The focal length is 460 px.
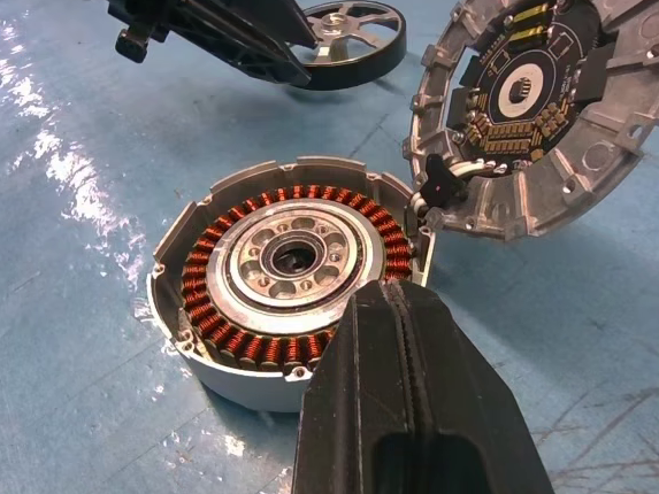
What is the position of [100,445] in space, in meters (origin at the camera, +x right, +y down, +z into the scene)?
(-0.075, 0.065, 0.149)

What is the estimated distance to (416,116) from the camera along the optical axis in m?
0.17

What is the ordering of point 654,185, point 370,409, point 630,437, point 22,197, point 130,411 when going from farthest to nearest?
point 22,197
point 654,185
point 130,411
point 630,437
point 370,409

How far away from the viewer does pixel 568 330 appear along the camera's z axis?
0.520 feet

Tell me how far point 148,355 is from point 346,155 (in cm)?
13.6

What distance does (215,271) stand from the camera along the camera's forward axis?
0.16m

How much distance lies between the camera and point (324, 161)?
184mm

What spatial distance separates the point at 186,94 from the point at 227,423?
230 mm

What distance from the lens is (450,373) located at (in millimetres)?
67

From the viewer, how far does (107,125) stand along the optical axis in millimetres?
285

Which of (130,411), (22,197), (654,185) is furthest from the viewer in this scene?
(22,197)

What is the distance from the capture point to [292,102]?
0.932ft

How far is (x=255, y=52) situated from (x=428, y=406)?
0.705 feet

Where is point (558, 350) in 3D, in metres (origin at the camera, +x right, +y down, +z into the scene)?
(0.078, 0.036, 0.154)

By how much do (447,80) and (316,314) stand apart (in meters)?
0.10

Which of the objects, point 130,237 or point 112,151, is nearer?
point 130,237

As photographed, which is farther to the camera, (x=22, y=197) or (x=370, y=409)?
(x=22, y=197)

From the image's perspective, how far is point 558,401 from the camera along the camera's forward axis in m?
0.14

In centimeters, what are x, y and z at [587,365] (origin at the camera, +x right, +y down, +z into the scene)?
(8.6, 4.0, 14.9)

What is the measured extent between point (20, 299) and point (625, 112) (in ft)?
0.75

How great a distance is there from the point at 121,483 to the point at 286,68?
0.665 feet

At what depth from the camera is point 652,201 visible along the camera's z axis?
0.20 metres

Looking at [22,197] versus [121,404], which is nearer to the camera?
[121,404]
